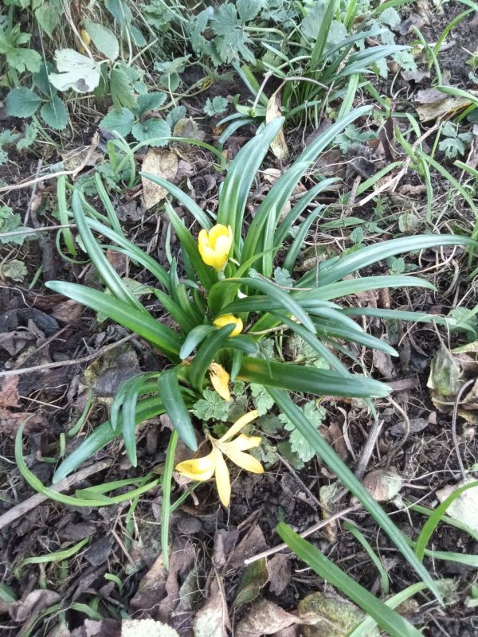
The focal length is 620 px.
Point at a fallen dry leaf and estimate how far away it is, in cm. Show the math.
Location: (280, 136)
Endpoints: (272, 93), (281, 161)
Apparent span = √((281 − 272)² + (161 − 93)²) = 69 px
True span ≈ 7.0 cm
Distance from the camera = focal length × true span / apparent span = 620 × 7.0 / 69 = 62.9 cm
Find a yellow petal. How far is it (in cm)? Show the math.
Location: (222, 478)
Endpoints: (216, 447), (226, 506)
Apparent span = √((226 − 216)² + (506 − 447)²) = 60 px
True span ≈ 4.1 cm
Distance from the camera = focal length × true span / apparent span = 620 × 4.1 / 60 = 42.4 cm
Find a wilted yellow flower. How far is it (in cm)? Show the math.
Location: (219, 462)
Endpoints: (198, 481), (258, 414)
Apparent span = √((258 − 198)² + (481 − 414)²) = 90 px
True span ≈ 6.3 cm
Distance from the camera = focal length × true span / apparent span = 620 × 6.3 / 90 = 43.4 cm
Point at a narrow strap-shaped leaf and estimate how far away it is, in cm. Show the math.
Location: (350, 482)
Endpoints: (271, 387), (440, 599)
Apparent span = √((440 − 271)² + (599 − 387)²) = 271 px
True span ≈ 17.4 cm
Distance from the camera = focal length × true span / apparent span = 620 × 17.4 / 271 = 39.8 cm
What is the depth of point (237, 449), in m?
0.439
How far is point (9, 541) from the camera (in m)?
0.467
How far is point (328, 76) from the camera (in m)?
0.616
